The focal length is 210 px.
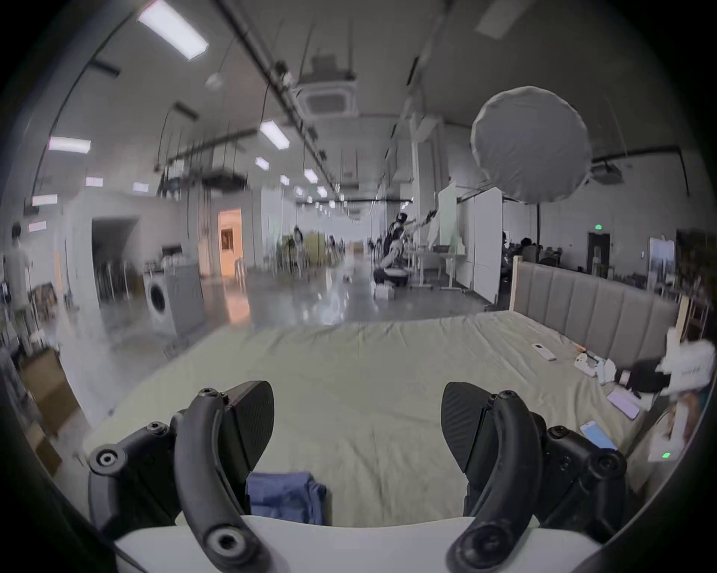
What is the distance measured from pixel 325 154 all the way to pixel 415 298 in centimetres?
731.1

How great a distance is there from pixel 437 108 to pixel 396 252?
4976mm

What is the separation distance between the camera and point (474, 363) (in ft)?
2.430

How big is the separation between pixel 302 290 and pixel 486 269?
3.526 m

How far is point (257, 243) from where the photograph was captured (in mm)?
6669

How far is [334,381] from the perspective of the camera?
2.288ft

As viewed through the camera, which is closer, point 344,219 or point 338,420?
point 338,420

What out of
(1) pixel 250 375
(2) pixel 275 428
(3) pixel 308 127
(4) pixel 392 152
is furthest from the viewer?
(4) pixel 392 152

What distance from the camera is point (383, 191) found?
7.751 metres

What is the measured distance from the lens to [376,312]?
2910 mm

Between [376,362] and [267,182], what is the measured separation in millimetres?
8344

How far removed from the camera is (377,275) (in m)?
4.314

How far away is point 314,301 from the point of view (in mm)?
3541

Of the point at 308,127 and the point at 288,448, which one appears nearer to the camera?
the point at 288,448

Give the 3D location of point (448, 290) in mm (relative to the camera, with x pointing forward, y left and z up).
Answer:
(3986, -1771, -59)

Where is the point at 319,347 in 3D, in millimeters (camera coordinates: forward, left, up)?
(948, 184, -276)

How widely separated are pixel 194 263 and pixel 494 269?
4.094 meters

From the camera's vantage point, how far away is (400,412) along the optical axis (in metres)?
0.536

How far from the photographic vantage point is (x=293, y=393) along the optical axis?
2.042ft

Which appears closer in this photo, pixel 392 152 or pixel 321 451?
pixel 321 451

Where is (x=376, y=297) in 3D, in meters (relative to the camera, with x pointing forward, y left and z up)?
(3.616, -0.295, -0.178)

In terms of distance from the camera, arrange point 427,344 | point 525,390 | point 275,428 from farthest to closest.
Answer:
point 427,344, point 525,390, point 275,428

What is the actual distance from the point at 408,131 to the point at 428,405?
7816mm
